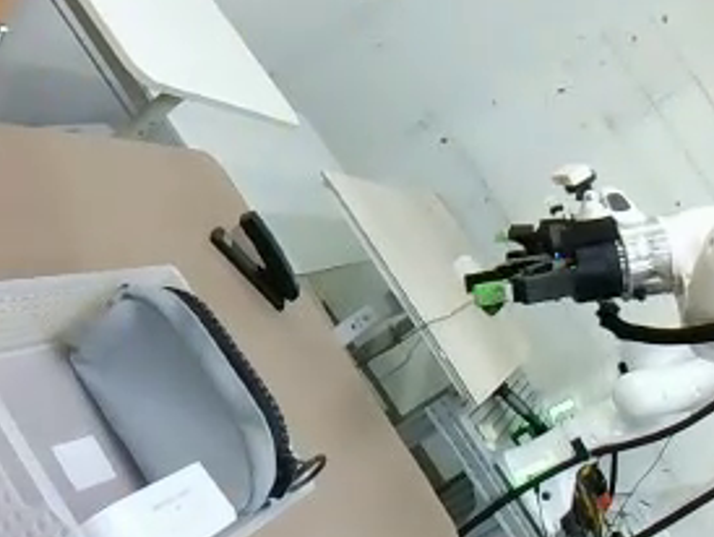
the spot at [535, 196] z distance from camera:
350.2 cm
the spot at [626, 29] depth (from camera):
336.5 cm
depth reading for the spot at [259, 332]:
99.3 cm
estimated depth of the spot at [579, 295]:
99.8 cm
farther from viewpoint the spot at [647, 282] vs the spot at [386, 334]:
The spot at [386, 334]
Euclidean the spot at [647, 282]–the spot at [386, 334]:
135.7 cm
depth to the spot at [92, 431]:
64.8 cm
